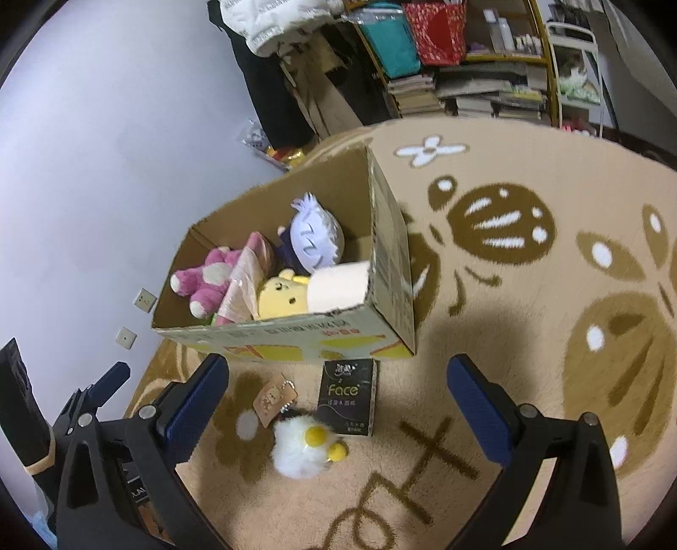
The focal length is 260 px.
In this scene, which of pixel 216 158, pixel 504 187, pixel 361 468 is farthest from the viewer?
pixel 216 158

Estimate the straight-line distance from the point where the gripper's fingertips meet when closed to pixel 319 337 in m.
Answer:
0.04

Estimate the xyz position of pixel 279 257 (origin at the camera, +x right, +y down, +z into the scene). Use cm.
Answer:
(-7.0, -2.8, 30.5)

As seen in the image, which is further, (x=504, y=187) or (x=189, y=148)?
(x=189, y=148)

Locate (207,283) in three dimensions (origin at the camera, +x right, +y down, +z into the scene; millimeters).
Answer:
(-146, 3, 266)

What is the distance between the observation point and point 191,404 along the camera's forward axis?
7.1cm

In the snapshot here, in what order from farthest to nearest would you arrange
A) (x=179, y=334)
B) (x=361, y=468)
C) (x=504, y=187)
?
1. (x=504, y=187)
2. (x=179, y=334)
3. (x=361, y=468)

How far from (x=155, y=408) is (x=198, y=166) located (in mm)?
1187

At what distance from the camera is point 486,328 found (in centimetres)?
18.7

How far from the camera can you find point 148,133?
0.73 meters

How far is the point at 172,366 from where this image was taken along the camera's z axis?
1.167 feet

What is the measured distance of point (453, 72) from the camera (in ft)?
2.28

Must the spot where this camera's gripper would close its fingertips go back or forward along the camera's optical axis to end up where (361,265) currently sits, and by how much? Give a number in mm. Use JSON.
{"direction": "forward", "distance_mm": 40}

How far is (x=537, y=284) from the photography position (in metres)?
0.18

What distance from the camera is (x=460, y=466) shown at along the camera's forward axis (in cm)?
14.0

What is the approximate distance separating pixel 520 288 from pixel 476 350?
0.07 meters

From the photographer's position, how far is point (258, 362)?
27.5cm

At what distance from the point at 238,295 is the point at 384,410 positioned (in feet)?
0.58

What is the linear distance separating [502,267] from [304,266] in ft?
0.61

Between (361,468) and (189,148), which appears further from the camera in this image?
(189,148)

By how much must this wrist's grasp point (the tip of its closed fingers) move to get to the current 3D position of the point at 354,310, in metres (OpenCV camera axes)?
(0.007, -0.022, -0.004)

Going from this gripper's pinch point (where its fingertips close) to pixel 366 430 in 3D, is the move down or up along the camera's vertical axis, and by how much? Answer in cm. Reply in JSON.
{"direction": "down", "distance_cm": 7.5}

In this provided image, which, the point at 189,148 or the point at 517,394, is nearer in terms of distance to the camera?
the point at 517,394

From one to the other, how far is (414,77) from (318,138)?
0.51 metres

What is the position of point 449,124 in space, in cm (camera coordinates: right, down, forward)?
(19.7, -27.5, 36.9)

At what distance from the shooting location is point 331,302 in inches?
6.67

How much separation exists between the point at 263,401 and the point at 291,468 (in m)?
0.09
